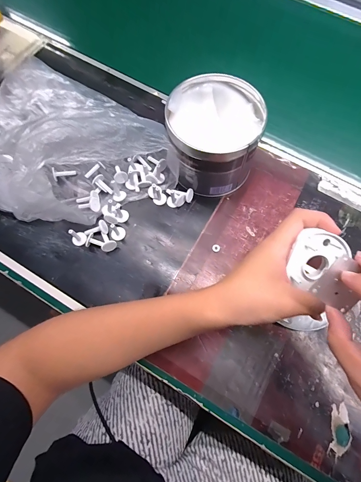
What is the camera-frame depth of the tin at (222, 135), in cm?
36.7
